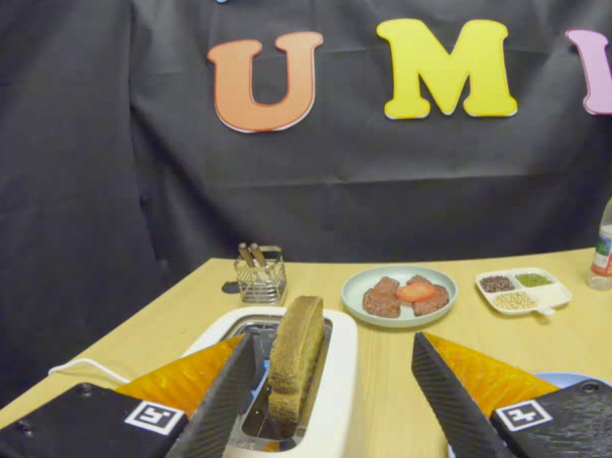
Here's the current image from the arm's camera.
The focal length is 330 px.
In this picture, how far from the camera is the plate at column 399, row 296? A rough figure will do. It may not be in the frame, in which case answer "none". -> 21 inches.
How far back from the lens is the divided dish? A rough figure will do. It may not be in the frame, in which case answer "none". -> 18 inches.
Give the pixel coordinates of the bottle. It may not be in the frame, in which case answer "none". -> column 611, row 236
